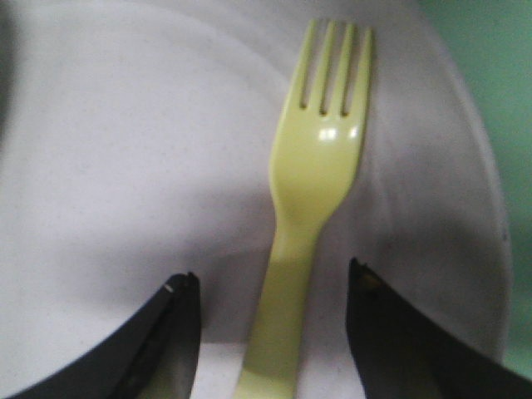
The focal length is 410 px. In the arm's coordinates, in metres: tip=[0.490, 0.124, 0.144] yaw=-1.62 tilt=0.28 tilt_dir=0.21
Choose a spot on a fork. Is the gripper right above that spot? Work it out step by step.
Fork: at (320, 130)
Going straight down, the gripper lands at: (275, 295)
Offset right in the picture ≈ 0.014 m
Offset up in the picture ≈ 0.048 m
Picture right, in the arm's axes = (cos(yaw), sin(yaw)) = (cos(-1.62), sin(-1.62)) = (-0.049, -0.999)
Picture up, in the arm's axes = (-sin(yaw), cos(yaw)) = (0.999, -0.049)
Move = offset right × picture right + offset up × picture up = 0.014 × (-0.049, -0.999) + 0.048 × (0.999, -0.049) = (0.047, -0.016) m
Target = tip + move = (0.490, 0.124) + (0.047, -0.016) = (0.537, 0.108) m
Length of the move = √(0.047² + (-0.016)²) = 0.050 m
Lined up (within 0.02 m)? 0.050 ≥ 0.02, so no
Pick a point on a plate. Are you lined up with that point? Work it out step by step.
Plate: at (143, 110)
Going straight down, the gripper lands at: (275, 295)
Offset right in the picture ≈ -0.040 m
Offset up in the picture ≈ 0.056 m
Picture right, in the arm's axes = (cos(yaw), sin(yaw)) = (cos(-1.62), sin(-1.62)) = (-0.049, -0.999)
Picture up, in the arm's axes = (-sin(yaw), cos(yaw)) = (0.999, -0.049)
Move = offset right × picture right + offset up × picture up = -0.040 × (-0.049, -0.999) + 0.056 × (0.999, -0.049) = (0.058, 0.037) m
Target = tip + move = (0.490, 0.124) + (0.058, 0.037) = (0.548, 0.161) m
Length of the move = √(0.058² + 0.037²) = 0.069 m
Lined up (within 0.02 m)? 0.069 ≥ 0.02, so no
